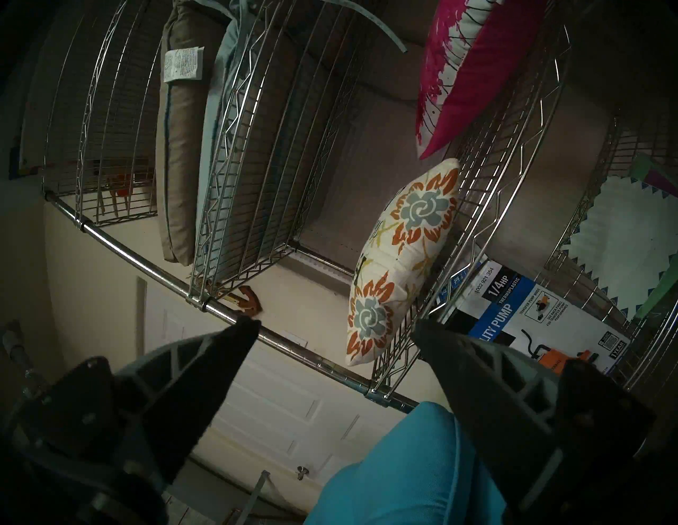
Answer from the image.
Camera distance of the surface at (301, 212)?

0.802 meters

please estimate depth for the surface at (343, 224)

0.951 meters

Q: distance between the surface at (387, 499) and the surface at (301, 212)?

0.722 meters

